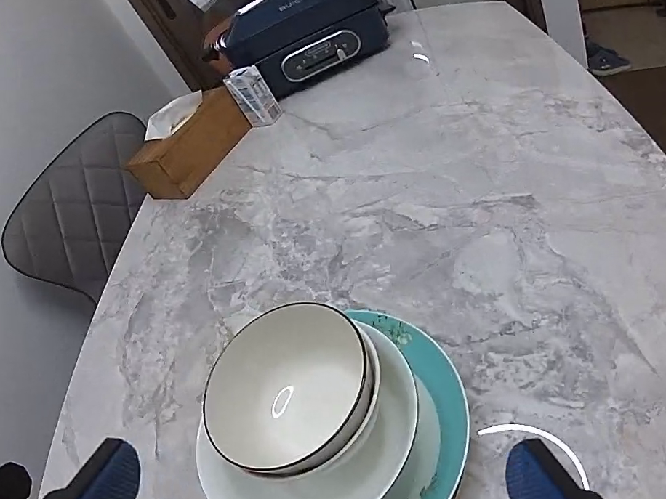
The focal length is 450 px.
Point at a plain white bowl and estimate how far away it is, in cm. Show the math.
Location: (289, 386)
Endpoints: (231, 462), (349, 319)
Span in pixels = √((349 - 231)² + (462 - 319)²) = 185 px
True span ≈ 11.3 cm
Distance from the camera = focal length × true span / span in pixels = 450 × 11.3 / 185 = 27.5 cm
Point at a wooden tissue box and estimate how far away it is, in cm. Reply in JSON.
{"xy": [172, 166], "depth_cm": 66.4}
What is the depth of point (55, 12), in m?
1.08
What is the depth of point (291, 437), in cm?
24.7
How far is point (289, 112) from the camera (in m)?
0.74
